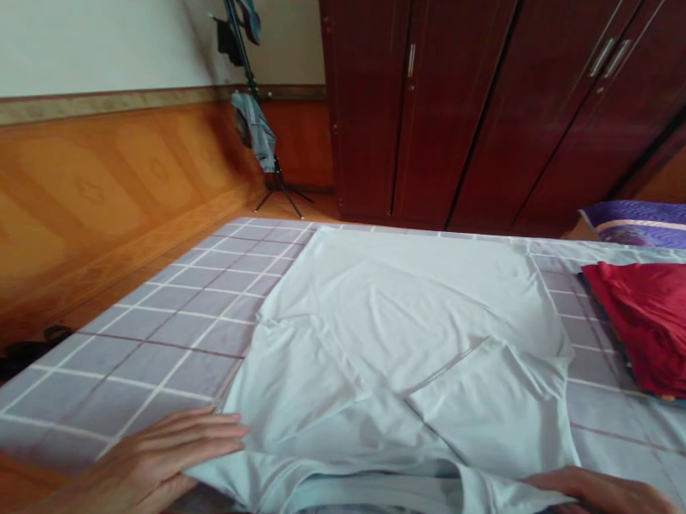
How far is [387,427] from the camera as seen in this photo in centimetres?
25.2

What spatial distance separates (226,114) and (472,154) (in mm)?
1512

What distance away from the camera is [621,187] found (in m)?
1.206

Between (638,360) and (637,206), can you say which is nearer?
(638,360)

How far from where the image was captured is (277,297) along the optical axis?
0.432m

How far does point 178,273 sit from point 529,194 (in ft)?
5.461

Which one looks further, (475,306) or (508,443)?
(475,306)

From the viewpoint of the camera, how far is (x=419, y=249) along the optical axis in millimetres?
515

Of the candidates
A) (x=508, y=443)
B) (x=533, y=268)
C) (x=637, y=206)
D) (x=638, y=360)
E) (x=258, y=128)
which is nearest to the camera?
(x=508, y=443)

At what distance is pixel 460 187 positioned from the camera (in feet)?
4.969

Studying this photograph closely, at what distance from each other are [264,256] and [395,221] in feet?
4.629

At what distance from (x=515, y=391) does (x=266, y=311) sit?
0.342 metres

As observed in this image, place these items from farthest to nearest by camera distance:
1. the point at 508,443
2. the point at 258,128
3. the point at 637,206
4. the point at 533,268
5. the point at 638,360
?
the point at 258,128
the point at 637,206
the point at 533,268
the point at 638,360
the point at 508,443

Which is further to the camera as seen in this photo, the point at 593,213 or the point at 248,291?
the point at 593,213

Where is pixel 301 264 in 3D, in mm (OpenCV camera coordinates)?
(-76, 19, 507)

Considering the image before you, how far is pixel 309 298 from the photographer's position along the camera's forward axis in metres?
0.426

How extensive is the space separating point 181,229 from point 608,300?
208.2cm

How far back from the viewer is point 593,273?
1.310 feet

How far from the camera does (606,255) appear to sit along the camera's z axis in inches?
18.33

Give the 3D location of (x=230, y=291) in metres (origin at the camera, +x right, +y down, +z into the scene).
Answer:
(-0.183, 0.076, 0.457)

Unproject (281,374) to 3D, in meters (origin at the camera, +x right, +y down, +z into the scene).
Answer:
(-0.072, 0.185, 0.316)

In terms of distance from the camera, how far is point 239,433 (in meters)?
0.258

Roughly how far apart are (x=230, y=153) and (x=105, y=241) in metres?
1.046
